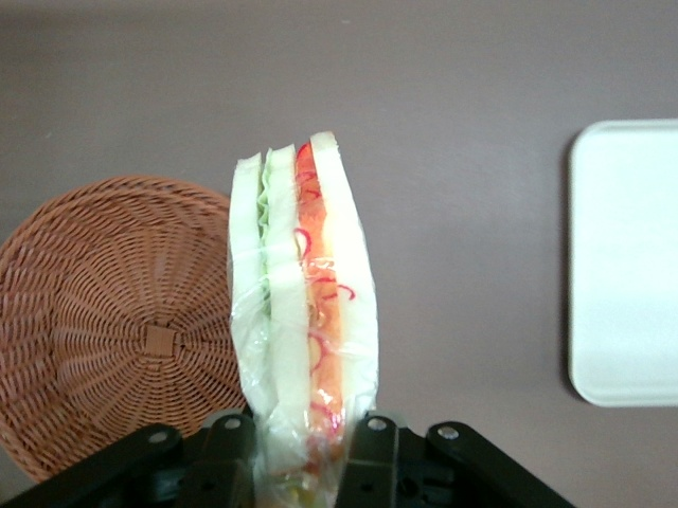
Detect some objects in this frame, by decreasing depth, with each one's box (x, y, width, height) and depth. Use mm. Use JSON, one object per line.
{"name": "white plastic tray", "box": [570, 120, 108, 286], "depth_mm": 385}
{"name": "brown wicker basket", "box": [0, 177, 244, 303], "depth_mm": 374}

